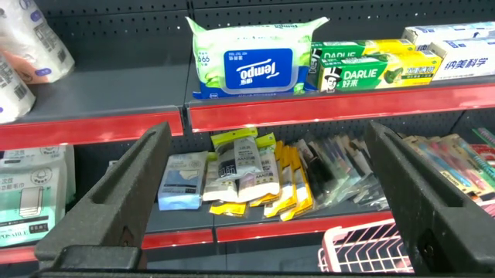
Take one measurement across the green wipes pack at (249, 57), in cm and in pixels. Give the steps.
Real span ≈ 17.4 cm
Edge pixels: (195, 58), (310, 57)
Apparent span = √((310 − 195)² + (58 − 57)²) = 115 px
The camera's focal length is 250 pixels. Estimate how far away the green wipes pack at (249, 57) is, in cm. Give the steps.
Distance = focal length × real span / apparent span = 250 × 17.4 / 115 = 37.8 cm
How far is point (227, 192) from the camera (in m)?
0.769
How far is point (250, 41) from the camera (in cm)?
35.4
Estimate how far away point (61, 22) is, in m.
0.565
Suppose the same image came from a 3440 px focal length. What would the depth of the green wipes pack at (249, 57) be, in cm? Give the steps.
Distance = focal length × real span / apparent span = 3440 × 17.4 / 115 = 520.5 cm
